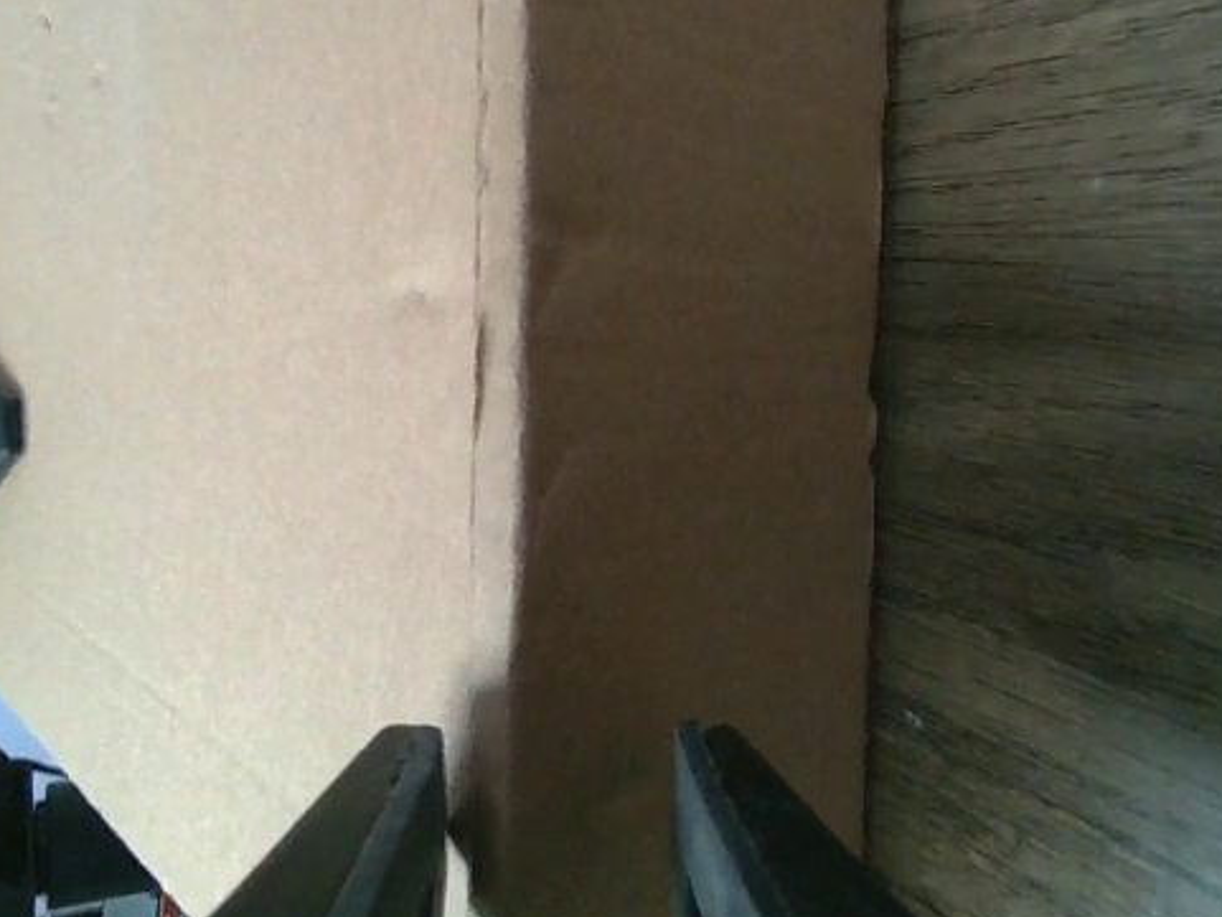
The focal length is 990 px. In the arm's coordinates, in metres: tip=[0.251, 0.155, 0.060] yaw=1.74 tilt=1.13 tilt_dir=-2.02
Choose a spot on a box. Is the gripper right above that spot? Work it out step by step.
Box: at (412, 171)
Where the gripper would land: (557, 781)
Offset right in the image ≈ -0.015 m
Offset up in the image ≈ 0.063 m
Image right, in the arm's axes = (cos(yaw), sin(yaw)) = (cos(1.74), sin(1.74)) = (-0.168, 0.986)
Image up, in the arm's axes = (-sin(yaw), cos(yaw)) = (-0.986, -0.168)
Move = offset right * image right + offset up * image up = -0.015 * (-0.168, 0.986) + 0.063 * (-0.986, -0.168) = (-0.060, -0.025) m
New position = tip + move = (0.251, 0.155) + (-0.060, -0.025) = (0.191, 0.130) m
Distance to move = sqrt((-0.060)^2 + (-0.025)^2) = 0.065 m
Lined up (within 0.02 m)? 0.065 >= 0.02, so no
